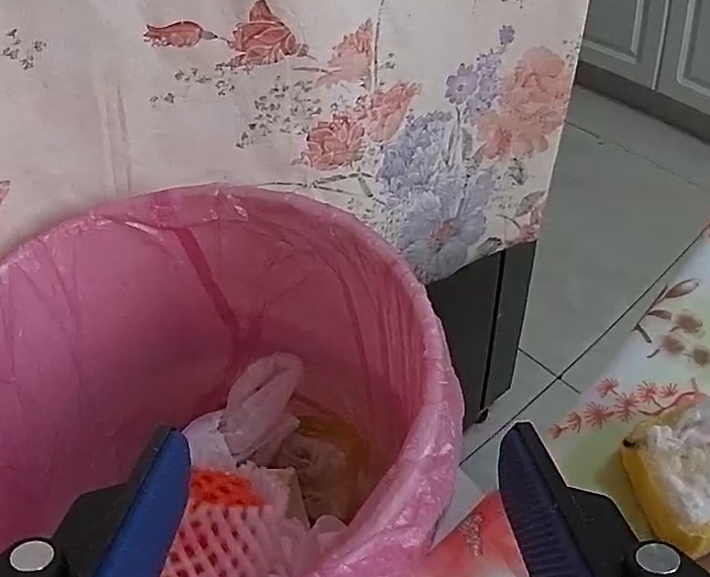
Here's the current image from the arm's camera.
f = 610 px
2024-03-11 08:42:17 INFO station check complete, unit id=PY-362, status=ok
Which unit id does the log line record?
PY-362
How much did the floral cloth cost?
Can't tell from the photo.
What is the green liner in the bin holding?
The liner is pink, not green, and it holds bits of trash such as plastic and foam netting.
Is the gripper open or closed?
Open
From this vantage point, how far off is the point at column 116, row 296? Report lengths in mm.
329 mm
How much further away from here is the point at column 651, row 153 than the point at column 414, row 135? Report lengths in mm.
1065 mm
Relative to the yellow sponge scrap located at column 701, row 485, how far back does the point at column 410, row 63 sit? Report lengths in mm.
220 mm
